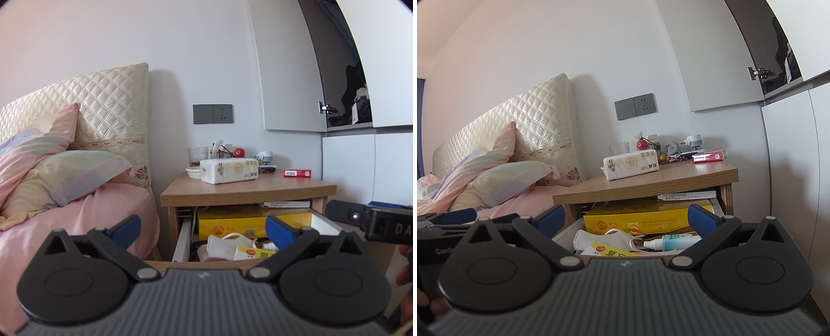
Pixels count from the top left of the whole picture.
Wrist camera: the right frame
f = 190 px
* **proximity winner the small yellow printed packet at <611, 252> vs the long glossy yellow cardboard box at <644, 220>:** the small yellow printed packet
* **proximity winner the surface at <699, 42> vs the surface at <607, 200>:** the surface at <607, 200>
* **proximity winner the surface at <522, 98> vs the surface at <741, 83>:** the surface at <741, 83>
* **proximity winner the surface at <600, 170> vs the surface at <699, 166>:** the surface at <699, 166>
* **depth reading for the surface at <661, 15>:** 27.5 in
